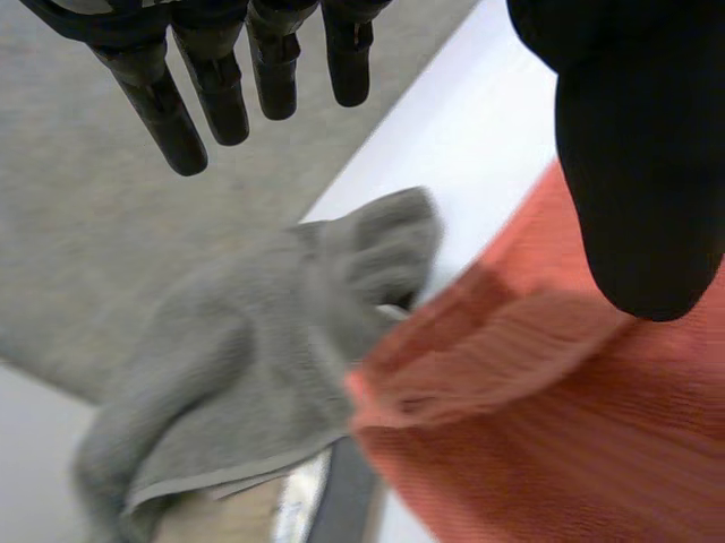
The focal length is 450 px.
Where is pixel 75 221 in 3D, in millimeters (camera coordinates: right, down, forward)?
(-362, -68, 554)

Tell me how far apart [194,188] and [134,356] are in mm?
331

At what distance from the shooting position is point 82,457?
30.6 cm

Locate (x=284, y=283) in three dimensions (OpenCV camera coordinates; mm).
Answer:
(-46, 5, 260)

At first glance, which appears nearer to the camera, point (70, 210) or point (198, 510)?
point (198, 510)

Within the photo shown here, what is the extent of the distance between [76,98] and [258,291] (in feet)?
1.44

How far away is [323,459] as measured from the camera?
256mm

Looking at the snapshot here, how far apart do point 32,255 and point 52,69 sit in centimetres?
22.2

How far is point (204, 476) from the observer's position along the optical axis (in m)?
0.27

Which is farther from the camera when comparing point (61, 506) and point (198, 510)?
point (61, 506)

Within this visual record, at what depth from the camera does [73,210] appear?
1.807ft

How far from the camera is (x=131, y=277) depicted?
594 mm

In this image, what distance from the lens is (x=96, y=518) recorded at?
11.67 inches

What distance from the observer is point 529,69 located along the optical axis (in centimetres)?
39.0

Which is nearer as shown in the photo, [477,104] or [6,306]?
[477,104]

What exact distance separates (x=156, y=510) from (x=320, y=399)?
0.484ft

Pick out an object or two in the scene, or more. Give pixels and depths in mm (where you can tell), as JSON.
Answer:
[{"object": "crumpled grey cloth", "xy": [250, 375], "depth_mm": 292}, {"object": "white table", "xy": [499, 126], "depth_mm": 368}, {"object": "orange towel", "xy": [566, 430]}, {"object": "beige cloth", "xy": [210, 526], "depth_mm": 266}]

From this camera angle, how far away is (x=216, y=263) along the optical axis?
0.31 metres
